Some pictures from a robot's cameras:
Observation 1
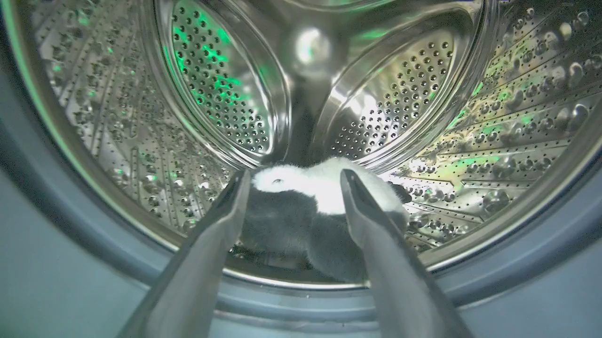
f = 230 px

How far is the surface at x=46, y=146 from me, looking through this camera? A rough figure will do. Around 12 centimeters
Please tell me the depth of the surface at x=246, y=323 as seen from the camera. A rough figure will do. Around 16 centimeters
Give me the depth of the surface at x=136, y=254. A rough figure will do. Around 15 centimeters
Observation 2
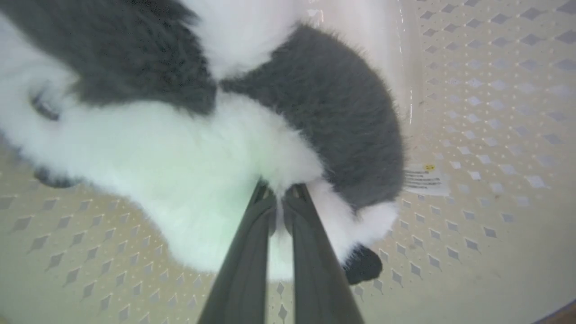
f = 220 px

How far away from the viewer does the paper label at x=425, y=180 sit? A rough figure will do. Around 18 centimeters
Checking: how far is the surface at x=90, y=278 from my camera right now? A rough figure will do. Around 12 centimeters
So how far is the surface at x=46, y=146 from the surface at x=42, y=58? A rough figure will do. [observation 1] Around 5 centimeters
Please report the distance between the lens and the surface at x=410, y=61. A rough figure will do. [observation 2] Around 18 centimeters
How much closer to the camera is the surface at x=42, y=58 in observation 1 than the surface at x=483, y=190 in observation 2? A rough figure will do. 2 centimeters
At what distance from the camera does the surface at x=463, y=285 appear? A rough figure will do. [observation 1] Around 15 centimeters
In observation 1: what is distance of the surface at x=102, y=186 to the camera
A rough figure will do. Around 15 centimeters
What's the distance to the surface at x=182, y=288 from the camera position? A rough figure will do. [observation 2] Around 15 centimeters
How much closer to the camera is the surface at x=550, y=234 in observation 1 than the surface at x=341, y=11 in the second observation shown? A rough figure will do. 5 centimeters
